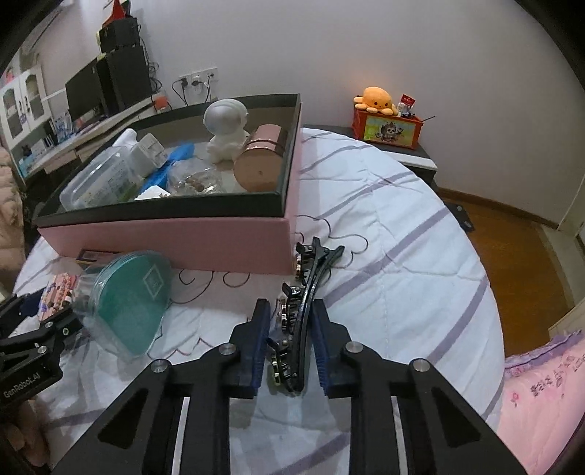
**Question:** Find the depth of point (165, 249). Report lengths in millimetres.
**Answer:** About 130 millimeters.

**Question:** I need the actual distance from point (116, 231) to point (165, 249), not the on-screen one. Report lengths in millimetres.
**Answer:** About 41 millimeters.

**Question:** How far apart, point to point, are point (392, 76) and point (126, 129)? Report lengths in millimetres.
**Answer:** About 1214 millimeters.

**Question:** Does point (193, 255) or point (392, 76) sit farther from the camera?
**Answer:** Point (392, 76).

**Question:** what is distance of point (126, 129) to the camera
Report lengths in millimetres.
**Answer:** About 254 millimeters.

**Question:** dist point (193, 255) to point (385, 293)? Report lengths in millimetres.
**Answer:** About 119 millimeters.

